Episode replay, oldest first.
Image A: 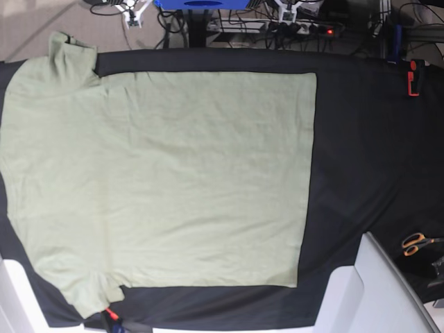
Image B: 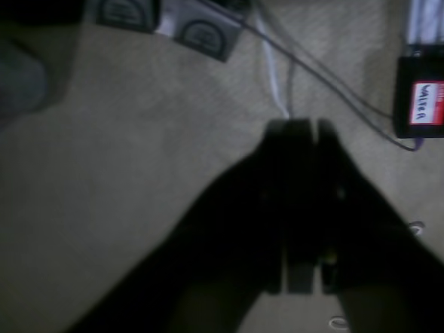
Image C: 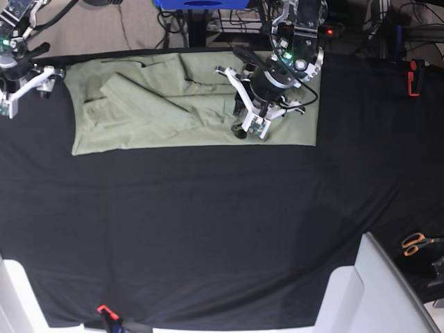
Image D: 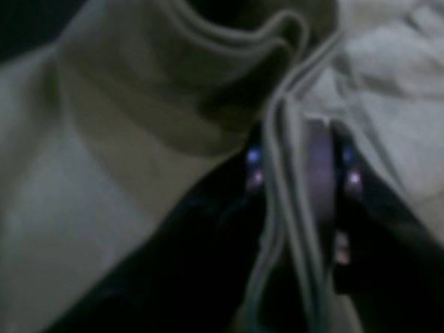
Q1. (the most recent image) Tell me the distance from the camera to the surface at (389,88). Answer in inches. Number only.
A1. 5.2

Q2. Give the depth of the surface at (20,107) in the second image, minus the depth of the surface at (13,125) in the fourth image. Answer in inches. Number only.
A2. 23.8

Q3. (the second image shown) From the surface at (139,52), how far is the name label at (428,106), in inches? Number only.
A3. 18.0

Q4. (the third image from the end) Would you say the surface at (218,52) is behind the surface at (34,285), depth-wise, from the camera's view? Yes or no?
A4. no

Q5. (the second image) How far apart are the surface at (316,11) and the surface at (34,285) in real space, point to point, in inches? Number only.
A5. 37.9

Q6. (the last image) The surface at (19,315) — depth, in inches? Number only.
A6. 5.3

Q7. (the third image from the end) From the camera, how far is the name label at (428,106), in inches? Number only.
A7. 21.8

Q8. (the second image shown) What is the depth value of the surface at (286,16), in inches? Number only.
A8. 23.8

